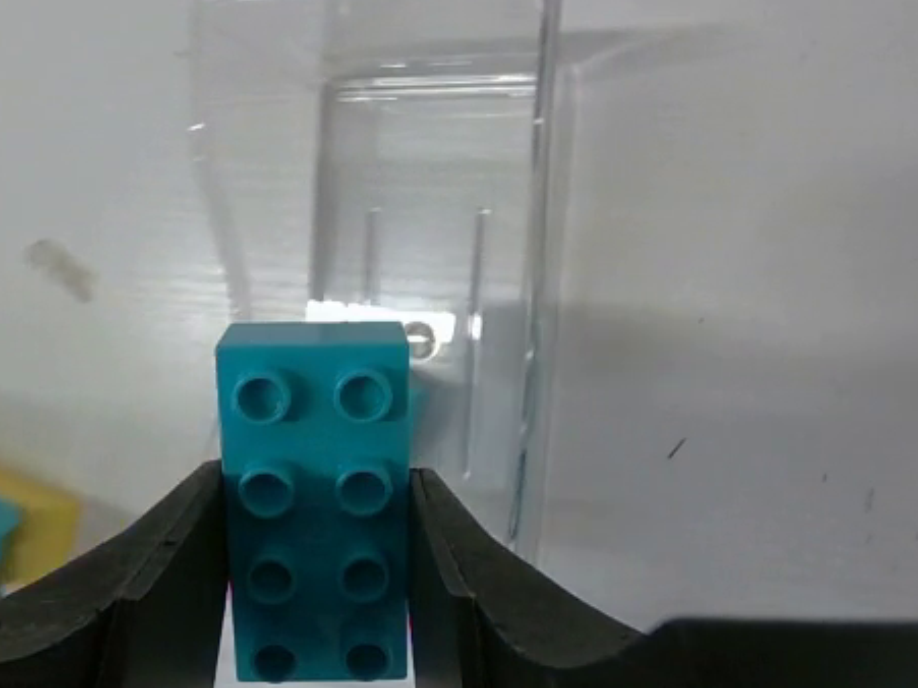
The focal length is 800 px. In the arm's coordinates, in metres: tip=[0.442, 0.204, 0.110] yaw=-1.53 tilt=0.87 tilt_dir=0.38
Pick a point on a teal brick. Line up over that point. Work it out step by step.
Teal brick: pixel (310, 513)
Going straight down, the gripper lands at: (318, 485)
Error right in the image ≈ 0.004 m
Error up in the image ≈ -0.002 m
Image right, in the arm's axes = (cos(yaw), sin(yaw)) = (cos(-1.53), sin(-1.53)) = (0.041, -0.999)
Image up, in the arm's axes = (-sin(yaw), cos(yaw)) = (0.999, 0.041)
Move = error right × image right + error up × image up = 0.004 × (0.041, -0.999) + (-0.002) × (0.999, 0.041) = (-0.002, -0.004) m
Target = tip + move = (0.442, 0.204) + (-0.002, -0.004) = (0.440, 0.200) m
Distance to move = √((-0.002)² + (-0.004)²) = 0.004 m
Already lined up (within 0.02 m)? 0.004 < 0.02, so yes
